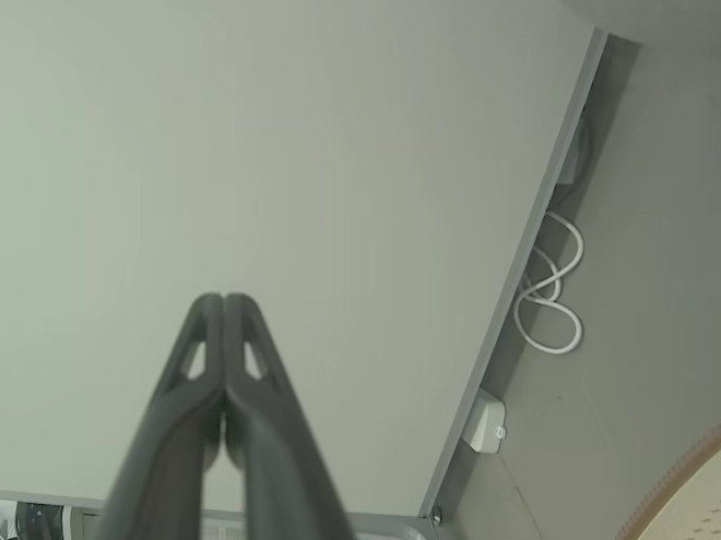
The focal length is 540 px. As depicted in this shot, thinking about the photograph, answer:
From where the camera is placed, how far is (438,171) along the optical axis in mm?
767

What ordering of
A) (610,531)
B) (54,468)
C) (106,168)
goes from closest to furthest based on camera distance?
(106,168) < (610,531) < (54,468)

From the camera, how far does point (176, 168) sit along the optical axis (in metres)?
0.68

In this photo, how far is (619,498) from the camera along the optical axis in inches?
28.65

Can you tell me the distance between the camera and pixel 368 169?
74.3 cm

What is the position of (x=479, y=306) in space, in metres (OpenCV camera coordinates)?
(0.173, 0.055, 0.877)

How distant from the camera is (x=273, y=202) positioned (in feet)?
2.40

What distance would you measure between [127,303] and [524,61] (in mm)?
624

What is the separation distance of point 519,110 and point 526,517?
0.61 meters

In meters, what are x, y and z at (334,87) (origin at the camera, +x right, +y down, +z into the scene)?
(-0.034, -0.229, 0.687)

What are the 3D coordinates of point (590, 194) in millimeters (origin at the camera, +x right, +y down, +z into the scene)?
(311, -105, 838)

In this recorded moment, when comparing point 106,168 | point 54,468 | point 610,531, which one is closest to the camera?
point 106,168

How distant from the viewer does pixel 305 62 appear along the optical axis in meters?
0.67

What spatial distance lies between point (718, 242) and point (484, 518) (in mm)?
608

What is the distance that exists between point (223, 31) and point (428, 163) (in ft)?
1.04

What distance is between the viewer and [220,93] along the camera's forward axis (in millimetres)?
655

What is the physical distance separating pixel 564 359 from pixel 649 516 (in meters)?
0.39

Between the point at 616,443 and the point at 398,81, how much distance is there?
0.53 metres

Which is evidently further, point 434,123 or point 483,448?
point 483,448

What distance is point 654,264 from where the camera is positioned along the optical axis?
2.369ft

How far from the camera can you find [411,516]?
1067 millimetres

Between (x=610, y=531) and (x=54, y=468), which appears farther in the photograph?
(x=54, y=468)

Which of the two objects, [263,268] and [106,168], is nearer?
[106,168]
